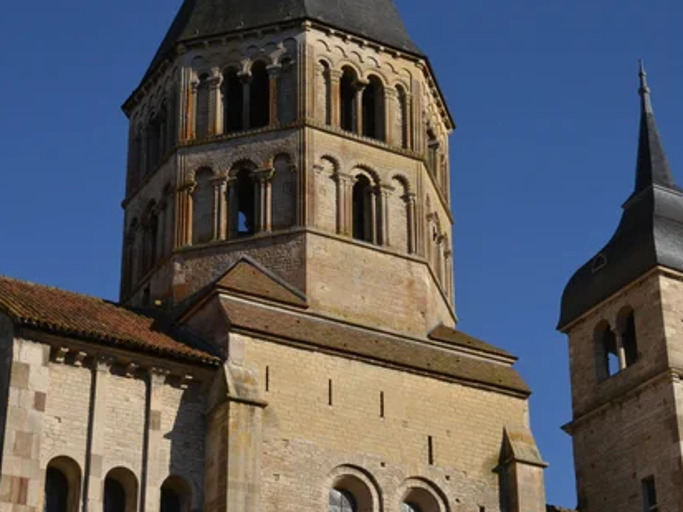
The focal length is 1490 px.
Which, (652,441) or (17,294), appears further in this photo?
(652,441)

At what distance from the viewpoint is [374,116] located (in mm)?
35293

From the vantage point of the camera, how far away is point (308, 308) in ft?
102

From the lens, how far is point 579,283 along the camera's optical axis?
39.8m

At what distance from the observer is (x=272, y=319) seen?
98.9ft

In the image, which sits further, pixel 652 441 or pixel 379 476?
pixel 652 441

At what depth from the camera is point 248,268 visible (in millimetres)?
31809

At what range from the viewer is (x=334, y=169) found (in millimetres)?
33728

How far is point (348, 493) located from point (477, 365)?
459 cm

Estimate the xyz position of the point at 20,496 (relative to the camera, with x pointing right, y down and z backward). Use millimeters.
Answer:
(-5526, 4145, -25789)

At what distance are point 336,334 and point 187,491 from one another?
4.87m

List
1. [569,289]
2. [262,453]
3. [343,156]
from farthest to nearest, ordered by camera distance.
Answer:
[569,289] > [343,156] > [262,453]

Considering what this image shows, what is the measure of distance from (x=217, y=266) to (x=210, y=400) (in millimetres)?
4880

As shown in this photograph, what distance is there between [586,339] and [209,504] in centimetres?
1486

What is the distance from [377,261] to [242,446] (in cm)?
701

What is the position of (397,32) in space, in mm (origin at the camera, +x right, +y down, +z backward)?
(1383, -5507, -36782)

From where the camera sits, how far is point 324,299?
105 feet

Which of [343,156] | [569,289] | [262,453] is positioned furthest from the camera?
[569,289]

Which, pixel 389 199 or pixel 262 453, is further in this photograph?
pixel 389 199

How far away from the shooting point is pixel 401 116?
3550 cm

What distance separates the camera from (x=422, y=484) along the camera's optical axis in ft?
98.0

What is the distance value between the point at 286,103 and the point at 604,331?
35.4 ft

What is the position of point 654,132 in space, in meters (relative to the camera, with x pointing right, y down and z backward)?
(8.96, -3.53, -42.70)
